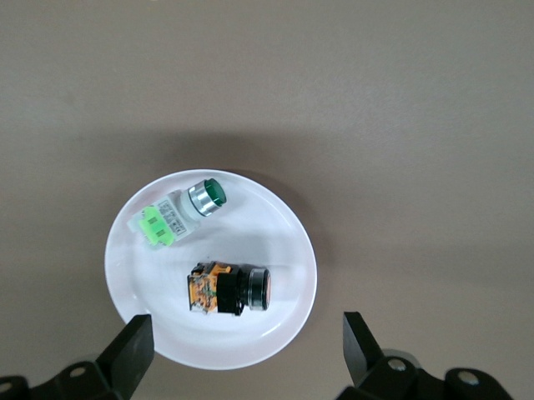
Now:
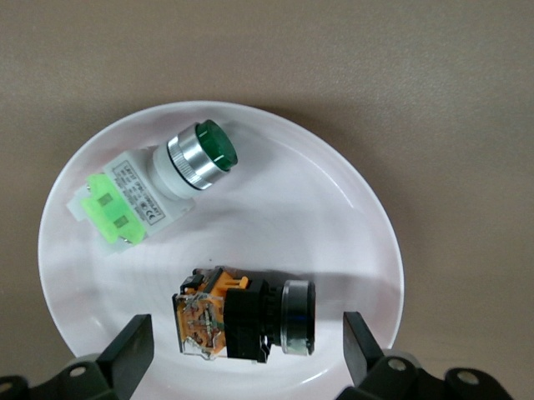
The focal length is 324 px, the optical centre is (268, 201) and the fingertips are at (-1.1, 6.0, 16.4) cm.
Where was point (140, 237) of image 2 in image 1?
[171, 242]
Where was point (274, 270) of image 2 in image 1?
[246, 263]
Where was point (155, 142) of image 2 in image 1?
[181, 187]
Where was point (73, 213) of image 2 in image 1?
[130, 228]
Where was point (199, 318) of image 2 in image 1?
[202, 289]
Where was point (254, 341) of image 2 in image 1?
[233, 302]
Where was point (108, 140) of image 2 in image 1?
[154, 187]
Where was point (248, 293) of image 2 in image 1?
[230, 275]
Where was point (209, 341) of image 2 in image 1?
[207, 303]
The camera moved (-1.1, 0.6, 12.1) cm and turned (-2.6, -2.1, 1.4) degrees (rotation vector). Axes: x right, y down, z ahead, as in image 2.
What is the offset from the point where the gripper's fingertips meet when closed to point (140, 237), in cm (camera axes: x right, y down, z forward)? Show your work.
Match in image 1: (171, 242)
Lens distortion: small
With the camera's turn undone = (171, 242) rotated by (2.6, 2.1, -1.4) degrees = (185, 229)
Disparity in x = 185 − 140 = 45 px
Pixels from centre = 185 − 268 = -83 px
Depth = (focal length × move right − pixels from centre × move ahead) ÷ disparity = (324 × (-1.1) − (-83) × 12.1) ÷ 45 = (-356.4 − (-1004.3)) ÷ 45 = 647.9 ÷ 45 = 14.4 cm
Right of the camera = (x − centre x) × depth ÷ focal length = (140 − 268) × 14.4 ÷ 324 = -5.7 cm
Down from the camera = (y − centre y) × depth ÷ focal length = (237 − 201) × 14.4 ÷ 324 = 1.6 cm
Offset = (right, down, depth) − fingertips = (-5.7, 1.6, 14.4) − (-1.1, 6.0, 16.4) = (-4.6, -4.4, -2.0) cm
Between the fingers? no
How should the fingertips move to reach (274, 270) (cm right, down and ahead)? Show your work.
Match in image 1: (246, 263)
Lens distortion: small
With the camera's turn undone = (246, 263) rotated by (2.6, 2.1, -1.4) degrees = (259, 248)
Disparity in y = 248 − 270 = -22 px
Pixels from centre = 248 − 201 = 47 px
Depth = (focal length × move down − pixels from centre × move ahead) ÷ disparity = (324 × 0.6 − 47 × 12.1) ÷ (-22) = (194.4 − 568.7) ÷ (-22) = -374.3 ÷ (-22) = 17.0 cm
Right of the camera = (x − centre x) × depth ÷ focal length = (274 − 268) × 17.0 ÷ 324 = 0.3 cm
Down from the camera = (y − centre y) × depth ÷ focal length = (270 − 201) × 17.0 ÷ 324 = 3.6 cm
Offset = (right, down, depth) − fingertips = (0.3, 3.6, 17.0) − (-1.1, 6.0, 16.4) = (1.4, -2.4, 0.6) cm
Between the fingers? no
